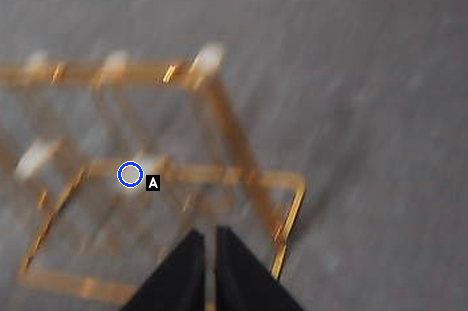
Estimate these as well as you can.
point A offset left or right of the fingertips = 4.0 cm to the left
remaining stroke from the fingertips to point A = 17.1 cm
